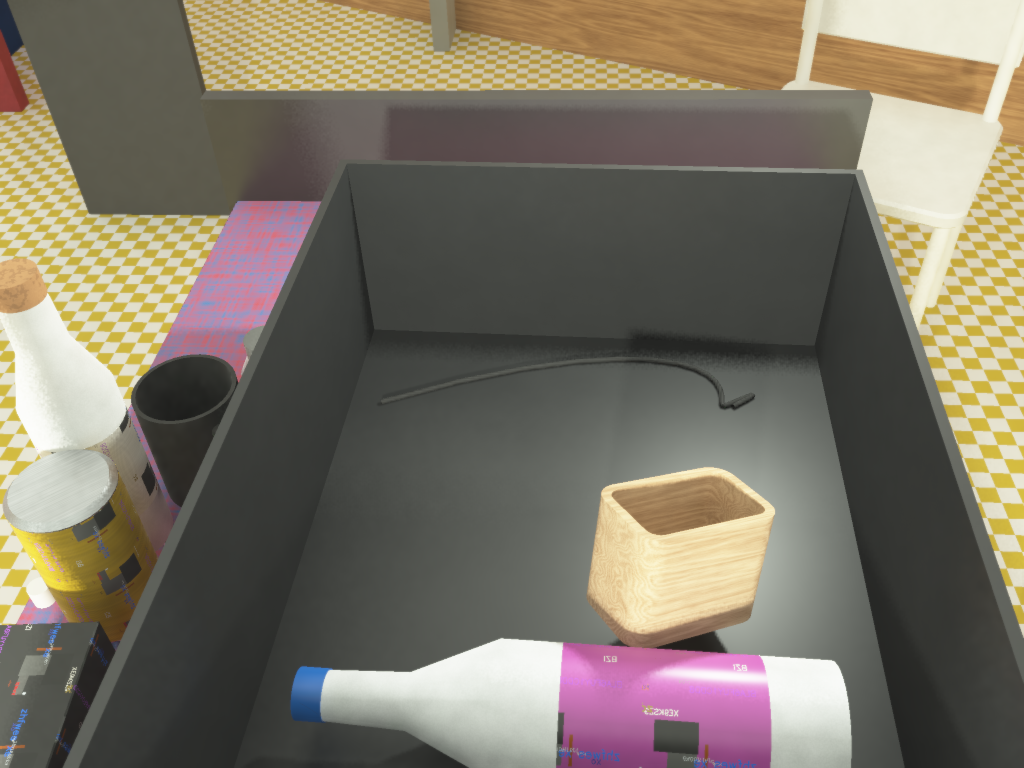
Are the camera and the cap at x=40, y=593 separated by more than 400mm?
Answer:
yes
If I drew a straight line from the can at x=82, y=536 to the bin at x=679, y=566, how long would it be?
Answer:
346mm
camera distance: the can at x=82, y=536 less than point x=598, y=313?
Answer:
yes
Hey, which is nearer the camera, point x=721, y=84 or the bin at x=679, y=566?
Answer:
the bin at x=679, y=566
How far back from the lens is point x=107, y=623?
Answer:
610mm
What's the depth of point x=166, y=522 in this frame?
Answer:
687mm
